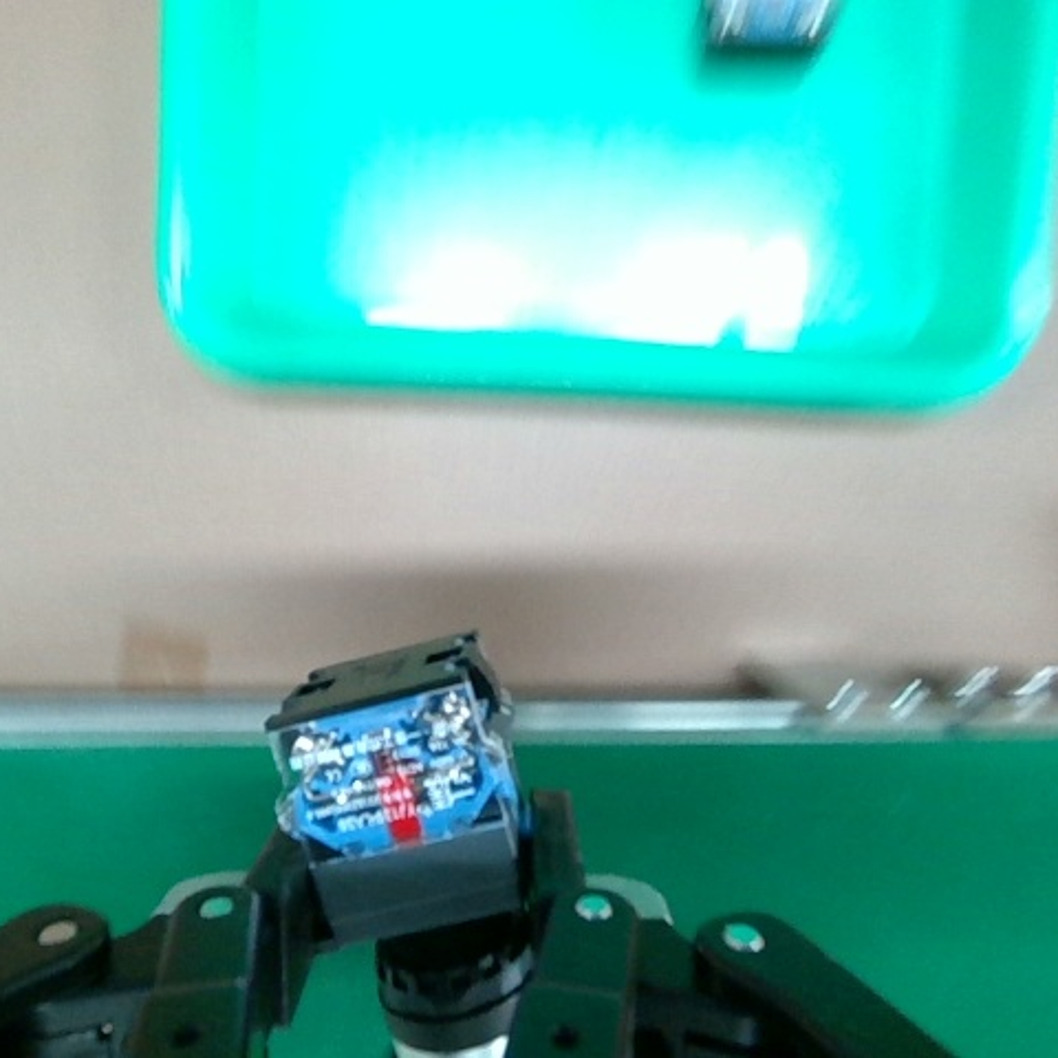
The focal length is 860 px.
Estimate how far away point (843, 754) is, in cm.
20.2
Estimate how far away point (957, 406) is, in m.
0.262
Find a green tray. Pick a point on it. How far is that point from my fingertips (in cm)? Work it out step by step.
Where the fingertips would meet: at (434, 843), depth ~ 16.4 cm
Green tray: at (424, 192), depth ~ 26.3 cm
Forward = object depth - fingertip depth = 26.3 - 16.4 = 9.9 cm
Right of the fingertips ~ -1.0 cm
Down from the fingertips ~ -16.5 cm
Distance = sqrt(forward**2 + right**2 + down**2) = sqrt(9.9**2 + (-1.0)**2 + (-16.5)**2) = 19.3 cm
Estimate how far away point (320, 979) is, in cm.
21.2
